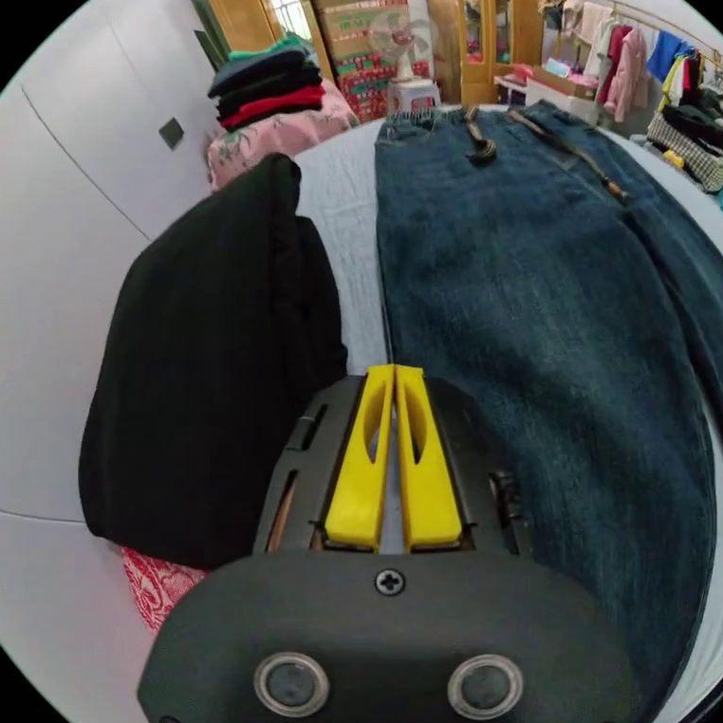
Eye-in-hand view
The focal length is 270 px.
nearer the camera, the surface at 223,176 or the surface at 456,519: surface at 456,519
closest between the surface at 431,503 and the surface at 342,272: surface at 431,503
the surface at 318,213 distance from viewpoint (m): 0.337
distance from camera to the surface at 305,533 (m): 0.060
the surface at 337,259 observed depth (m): 0.296
